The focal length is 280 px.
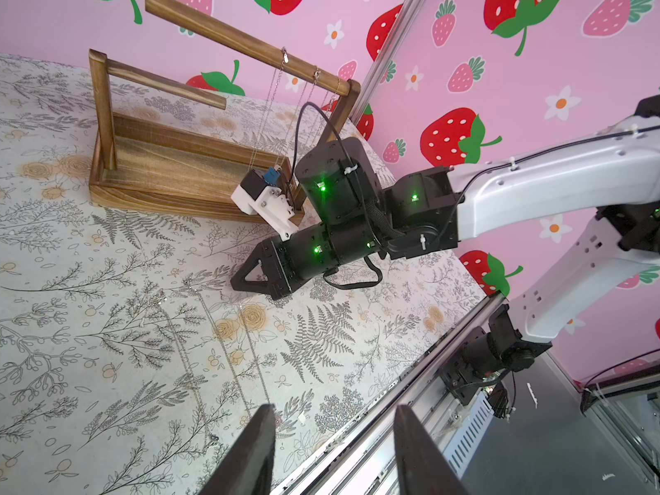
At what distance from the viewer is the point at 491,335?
0.48 m

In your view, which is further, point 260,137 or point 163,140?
point 260,137

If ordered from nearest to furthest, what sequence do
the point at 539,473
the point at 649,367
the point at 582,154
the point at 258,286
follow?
the point at 582,154, the point at 258,286, the point at 539,473, the point at 649,367

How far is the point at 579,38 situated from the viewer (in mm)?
560

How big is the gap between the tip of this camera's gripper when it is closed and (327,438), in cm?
30.2

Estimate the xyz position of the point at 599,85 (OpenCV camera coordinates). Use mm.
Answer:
(551, -309, 551)

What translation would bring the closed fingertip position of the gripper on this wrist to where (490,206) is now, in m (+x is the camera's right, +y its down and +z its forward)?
(0.149, -0.090, 0.164)

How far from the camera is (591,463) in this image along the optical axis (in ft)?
1.67

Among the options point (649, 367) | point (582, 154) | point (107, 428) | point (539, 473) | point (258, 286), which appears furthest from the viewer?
point (649, 367)

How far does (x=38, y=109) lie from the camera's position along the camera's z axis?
43.4 cm

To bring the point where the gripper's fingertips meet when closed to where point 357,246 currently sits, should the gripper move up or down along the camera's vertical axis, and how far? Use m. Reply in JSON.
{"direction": "up", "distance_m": 0.053}

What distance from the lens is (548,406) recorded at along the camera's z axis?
1.809 ft

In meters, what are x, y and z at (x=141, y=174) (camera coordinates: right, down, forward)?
(-0.289, -0.105, 0.443)

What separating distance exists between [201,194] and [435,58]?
716mm

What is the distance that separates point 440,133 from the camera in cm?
79.9

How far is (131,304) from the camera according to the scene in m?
0.34

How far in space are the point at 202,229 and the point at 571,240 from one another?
0.78 metres

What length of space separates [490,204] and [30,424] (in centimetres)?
45.5

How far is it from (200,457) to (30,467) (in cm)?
13.1

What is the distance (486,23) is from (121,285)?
0.90 metres

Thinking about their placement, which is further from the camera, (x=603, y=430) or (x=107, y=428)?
(x=603, y=430)

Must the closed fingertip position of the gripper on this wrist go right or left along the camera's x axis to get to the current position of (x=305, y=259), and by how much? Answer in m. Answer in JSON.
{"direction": "left", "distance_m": 0.031}

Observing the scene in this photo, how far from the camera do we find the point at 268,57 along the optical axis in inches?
12.54

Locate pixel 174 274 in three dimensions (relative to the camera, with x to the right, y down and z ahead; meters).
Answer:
(-0.207, 0.035, 0.379)

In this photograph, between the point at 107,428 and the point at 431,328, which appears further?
the point at 431,328

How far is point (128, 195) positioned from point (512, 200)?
1.525 feet

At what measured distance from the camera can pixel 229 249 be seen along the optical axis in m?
0.44
